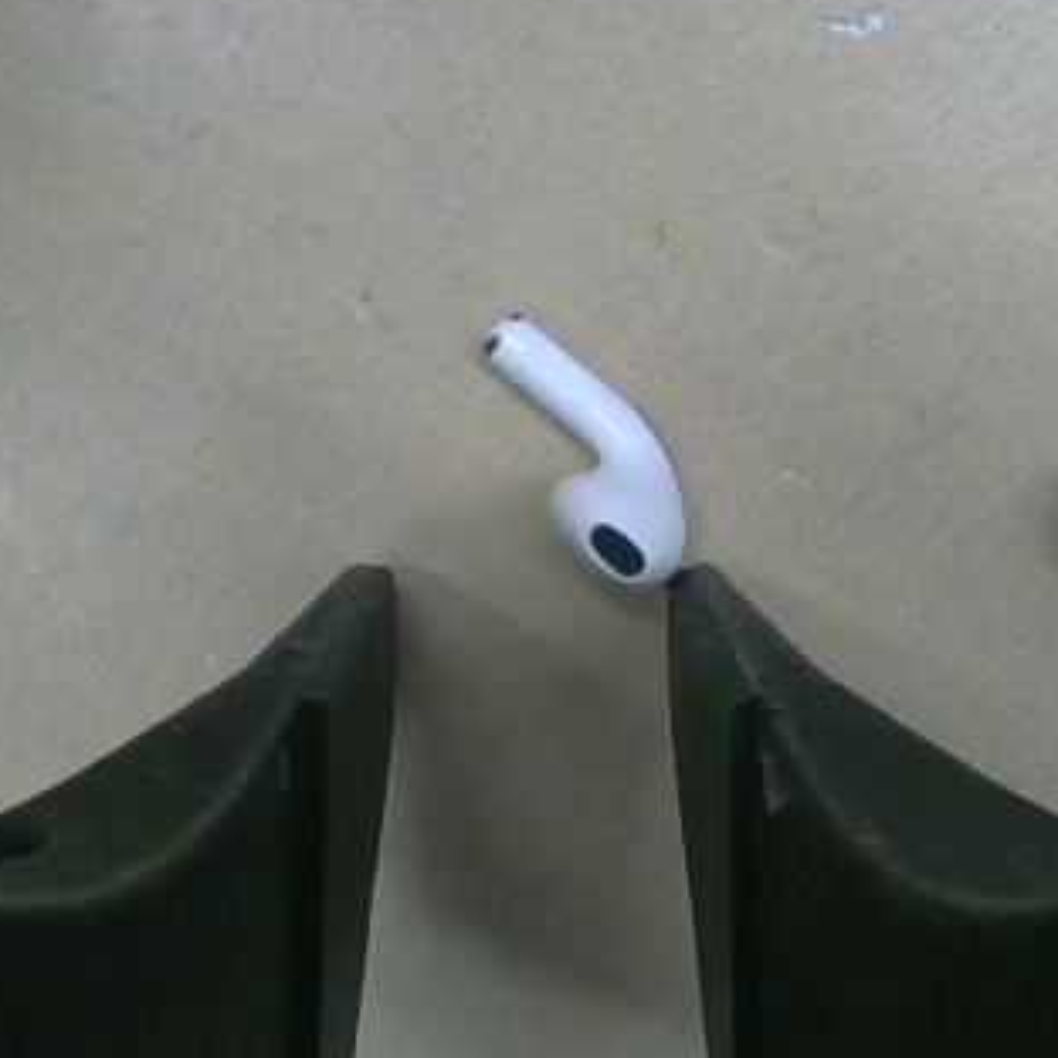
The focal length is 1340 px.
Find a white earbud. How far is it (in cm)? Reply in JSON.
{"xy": [622, 513], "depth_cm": 13.8}
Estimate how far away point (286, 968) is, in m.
0.088
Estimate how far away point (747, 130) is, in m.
0.144
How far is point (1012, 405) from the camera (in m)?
0.148
